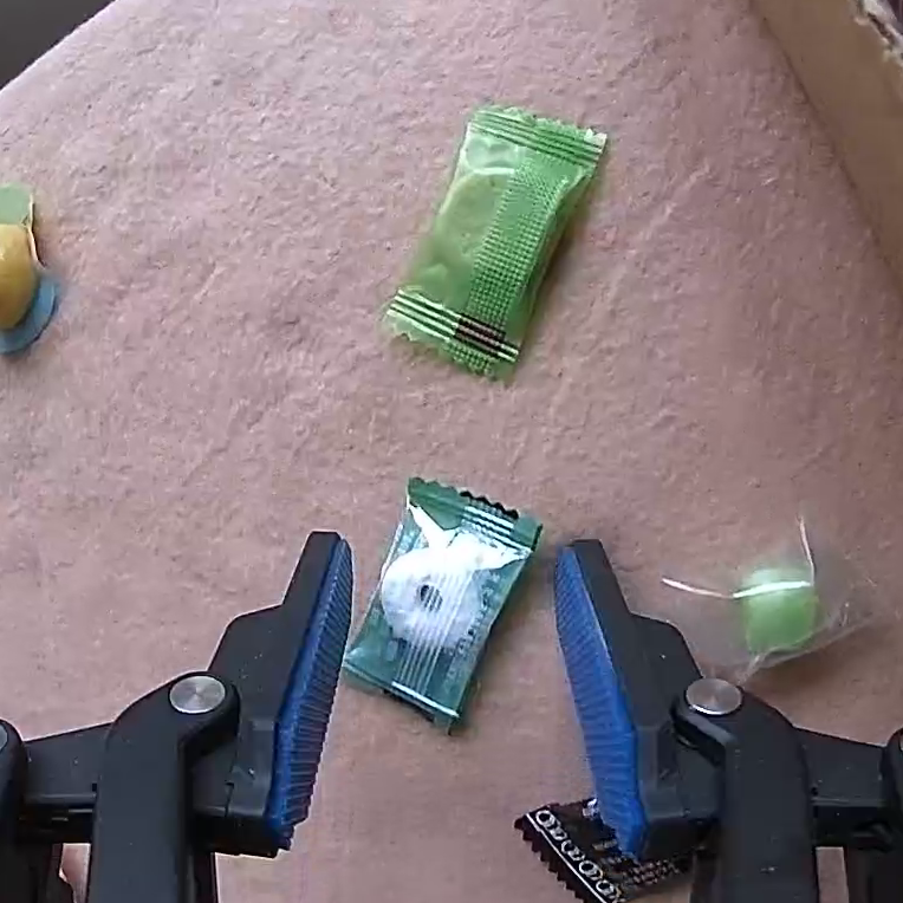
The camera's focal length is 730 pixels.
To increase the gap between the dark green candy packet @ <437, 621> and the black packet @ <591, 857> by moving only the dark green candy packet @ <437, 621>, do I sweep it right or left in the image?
left
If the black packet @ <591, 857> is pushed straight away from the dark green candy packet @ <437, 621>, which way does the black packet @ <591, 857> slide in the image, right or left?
right
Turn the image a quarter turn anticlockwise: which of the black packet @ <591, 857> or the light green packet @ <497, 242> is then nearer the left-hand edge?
the light green packet
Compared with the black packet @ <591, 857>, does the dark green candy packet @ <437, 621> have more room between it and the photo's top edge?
no
